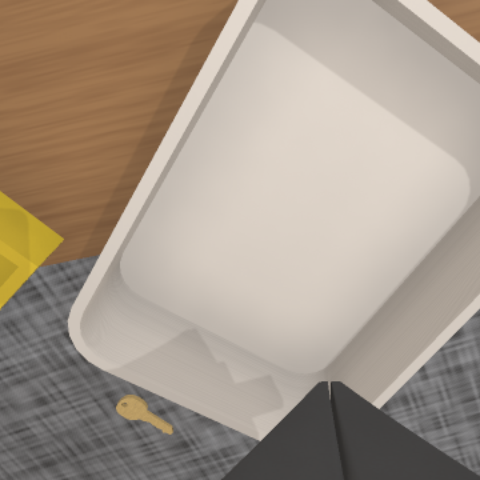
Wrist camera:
How far ahead along the tool axis is the bin at (327, 210) from the TCP?
(a) 10.0 inches
(b) 5.0 inches
Answer: b
Check whether the key lies right of the TCP.
(a) Yes
(b) No
Answer: b
Would you say the point at (263, 395) is less than 10 inches from the gripper's fingertips?
(a) No
(b) Yes
Answer: b
